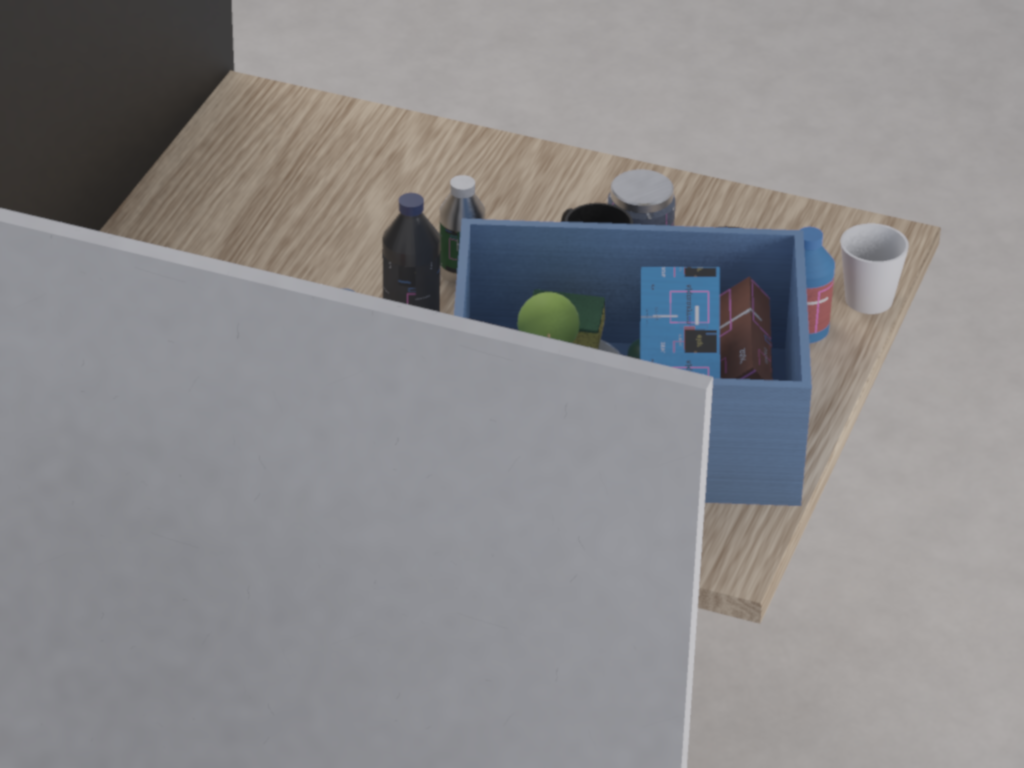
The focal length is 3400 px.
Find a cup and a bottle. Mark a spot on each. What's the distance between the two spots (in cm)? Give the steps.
Cup: pixel (872, 266), depth ≈ 408.4 cm
Bottle: pixel (411, 257), depth ≈ 401.1 cm
Gap across the image ≈ 55.1 cm
Depth gap = 408.4 - 401.1 = 7.3 cm
Distance = √(gap across the image² + depth gap²) = √(55.1² + 7.3²) = 55.6 cm
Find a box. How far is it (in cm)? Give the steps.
Pixel: (681, 318)
Opposite edges: (641, 322), (719, 322)
Size in the image = 719 - 641 = 78 px
Physical size ≈ 8.8 cm
Depth = focal length × physical size / size in the image = 3400 × 8.8 / 78 = 383.6 cm
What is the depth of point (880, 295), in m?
4.12
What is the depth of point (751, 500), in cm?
384.8
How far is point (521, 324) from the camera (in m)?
3.92
